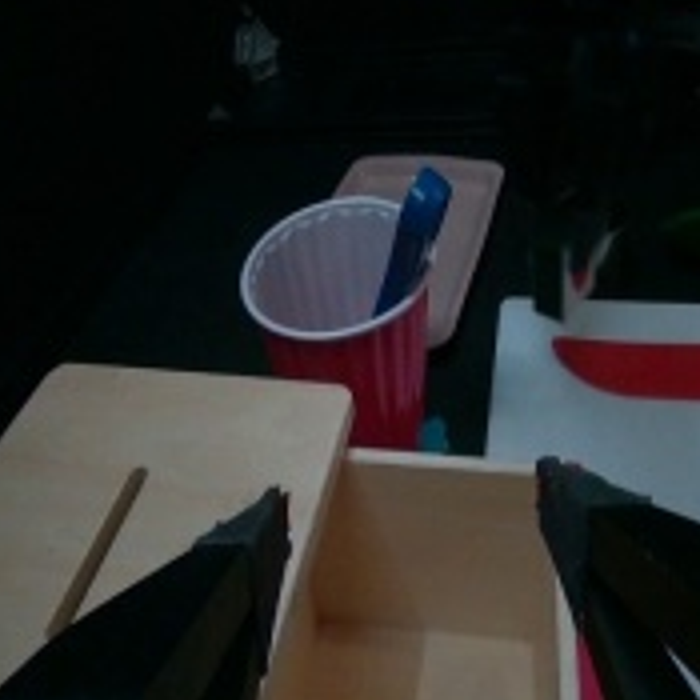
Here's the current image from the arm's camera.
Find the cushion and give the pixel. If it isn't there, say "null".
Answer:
null
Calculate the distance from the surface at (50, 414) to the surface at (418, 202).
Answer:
16.1cm
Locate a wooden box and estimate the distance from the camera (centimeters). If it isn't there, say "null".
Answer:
(130, 490), 22.7cm
